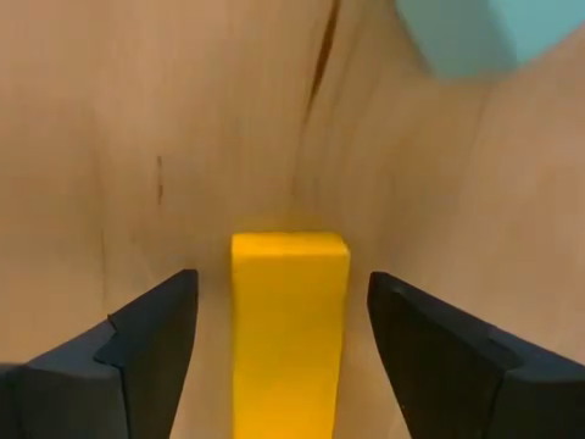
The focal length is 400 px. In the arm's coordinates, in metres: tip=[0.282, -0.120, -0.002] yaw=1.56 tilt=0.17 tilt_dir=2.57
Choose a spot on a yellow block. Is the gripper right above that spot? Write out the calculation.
Yellow block: pixel (289, 318)
Spot straight below the gripper: (283, 291)
Offset right in the picture: about -0.001 m
Offset up in the picture: about -0.003 m
Picture right, in the arm's axes = (cos(yaw), sin(yaw)) = (cos(1.56), sin(1.56)) = (0.011, 1.000)
Picture up, in the arm's axes = (-sin(yaw), cos(yaw)) = (-1.000, 0.011)
Move = offset right * picture right + offset up * picture up = -0.001 * (0.011, 1.000) + (-0.003) * (-1.000, 0.011) = (0.003, -0.001) m
Target = tip + move = (0.282, -0.120) + (0.003, -0.001) = (0.285, -0.121) m
Distance to move = sqrt(0.003^2 + (-0.001)^2) = 0.003 m
Lined up (within 0.02 m)? 0.003 < 0.02, so yes
